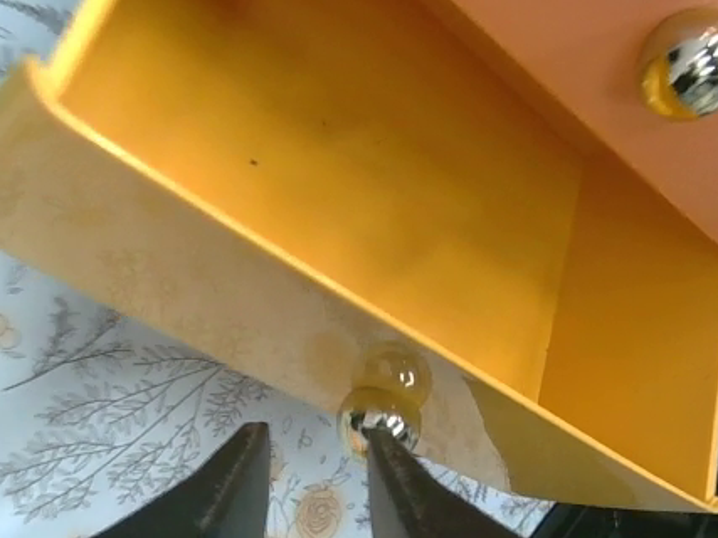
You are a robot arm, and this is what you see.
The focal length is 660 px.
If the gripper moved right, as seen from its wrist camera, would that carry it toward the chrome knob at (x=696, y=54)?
yes

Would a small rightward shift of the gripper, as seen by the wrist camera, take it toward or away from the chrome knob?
toward

